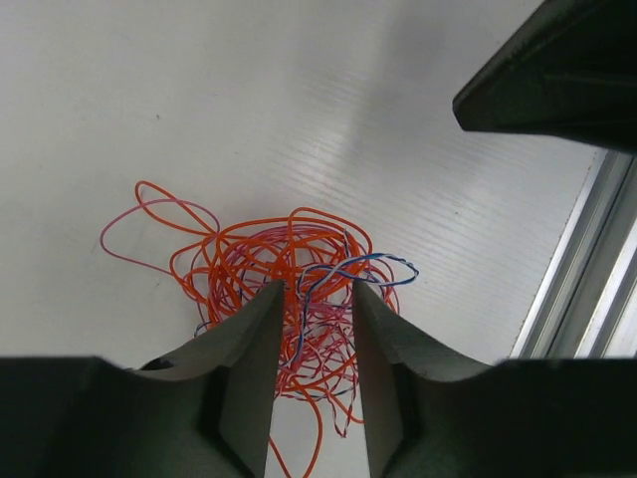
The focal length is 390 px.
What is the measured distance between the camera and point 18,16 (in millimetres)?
221

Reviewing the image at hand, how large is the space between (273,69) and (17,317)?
0.691 feet

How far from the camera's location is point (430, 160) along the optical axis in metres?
0.232

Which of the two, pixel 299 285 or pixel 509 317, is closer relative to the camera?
pixel 299 285

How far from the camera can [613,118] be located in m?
0.093

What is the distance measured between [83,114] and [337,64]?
14.9 cm

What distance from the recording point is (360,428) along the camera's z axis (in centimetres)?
9.6

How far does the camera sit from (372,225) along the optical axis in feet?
0.768

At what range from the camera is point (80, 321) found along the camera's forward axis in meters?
0.237

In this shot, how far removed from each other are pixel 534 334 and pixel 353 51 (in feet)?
0.680

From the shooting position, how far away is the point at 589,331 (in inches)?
9.64

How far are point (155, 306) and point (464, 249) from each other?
190 mm

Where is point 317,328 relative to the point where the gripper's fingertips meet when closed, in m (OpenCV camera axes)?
(0.008, 0.030, 0.083)

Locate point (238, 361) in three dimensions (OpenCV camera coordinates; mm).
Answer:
(-13, 22, 76)

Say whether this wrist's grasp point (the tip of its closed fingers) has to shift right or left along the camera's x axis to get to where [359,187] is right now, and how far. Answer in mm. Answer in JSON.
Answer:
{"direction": "right", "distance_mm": 33}

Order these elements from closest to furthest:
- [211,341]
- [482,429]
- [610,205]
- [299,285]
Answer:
[482,429]
[211,341]
[299,285]
[610,205]

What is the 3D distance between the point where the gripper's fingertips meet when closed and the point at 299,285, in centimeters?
6.8

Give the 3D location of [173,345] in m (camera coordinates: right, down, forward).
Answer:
(-0.081, 0.059, 0.239)

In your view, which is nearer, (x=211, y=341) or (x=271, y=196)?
(x=211, y=341)

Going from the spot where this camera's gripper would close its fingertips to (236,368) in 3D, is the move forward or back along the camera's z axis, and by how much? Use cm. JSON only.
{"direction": "back", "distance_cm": 7.8}

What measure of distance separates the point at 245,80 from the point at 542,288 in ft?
0.728

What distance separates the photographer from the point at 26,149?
0.746ft

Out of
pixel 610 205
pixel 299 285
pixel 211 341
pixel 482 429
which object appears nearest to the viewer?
pixel 482 429

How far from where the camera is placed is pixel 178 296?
236 mm

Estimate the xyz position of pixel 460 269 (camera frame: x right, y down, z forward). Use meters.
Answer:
(0.095, 0.013, 0.238)

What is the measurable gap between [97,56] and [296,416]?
0.244 meters

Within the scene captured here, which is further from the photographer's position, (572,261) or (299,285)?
(572,261)
